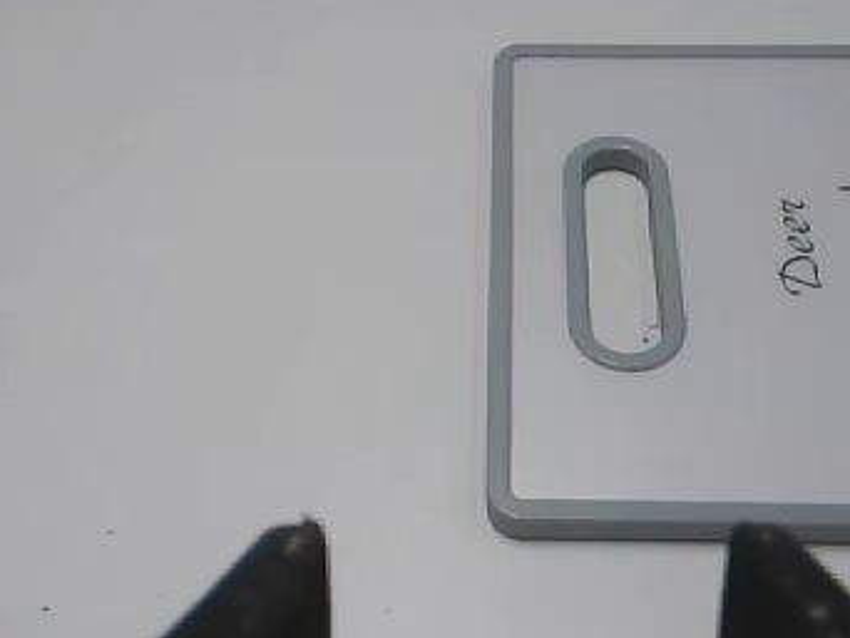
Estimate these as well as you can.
**Question:** Would the grey slot handle at (x=597, y=155) go between two walls 2 cm apart? (Y/N)
**Answer:** N

